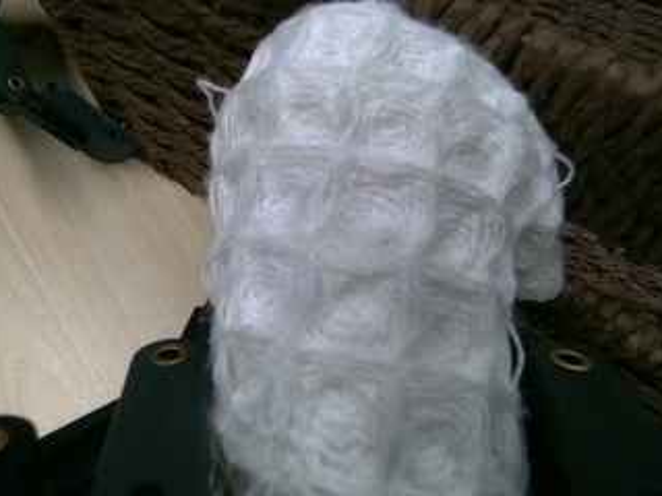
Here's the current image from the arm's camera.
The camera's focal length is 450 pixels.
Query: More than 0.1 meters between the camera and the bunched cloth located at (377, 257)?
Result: No
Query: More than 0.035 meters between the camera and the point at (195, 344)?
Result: Yes
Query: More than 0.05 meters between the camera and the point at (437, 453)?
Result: Yes
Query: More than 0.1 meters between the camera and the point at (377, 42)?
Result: No
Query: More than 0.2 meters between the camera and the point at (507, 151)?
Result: No
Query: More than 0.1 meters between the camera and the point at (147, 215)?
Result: Yes
